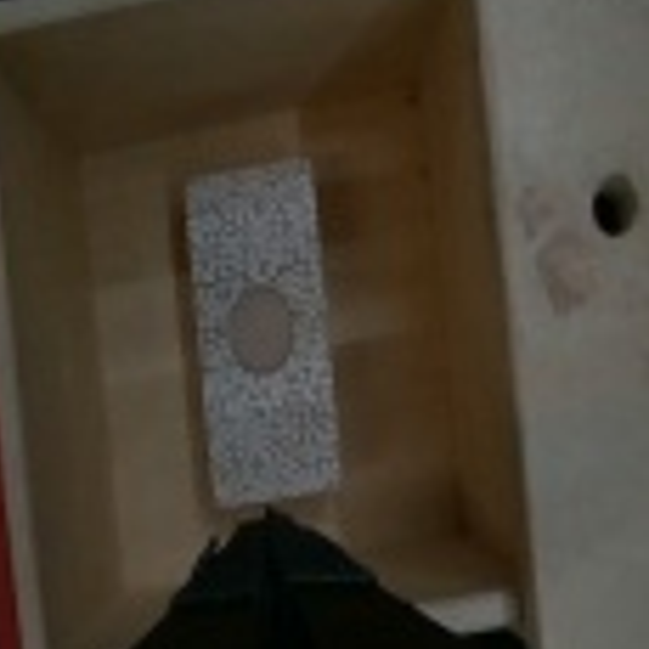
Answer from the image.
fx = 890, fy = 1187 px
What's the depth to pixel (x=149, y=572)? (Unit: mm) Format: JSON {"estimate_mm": 263}
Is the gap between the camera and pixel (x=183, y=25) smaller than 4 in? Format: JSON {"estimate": false}
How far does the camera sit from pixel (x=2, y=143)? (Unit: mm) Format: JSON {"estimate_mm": 196}
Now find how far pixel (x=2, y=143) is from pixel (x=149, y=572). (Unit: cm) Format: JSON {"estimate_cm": 11.1}
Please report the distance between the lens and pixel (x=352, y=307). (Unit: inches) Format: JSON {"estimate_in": 10.6}
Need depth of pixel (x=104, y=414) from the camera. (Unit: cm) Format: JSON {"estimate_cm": 26.4}
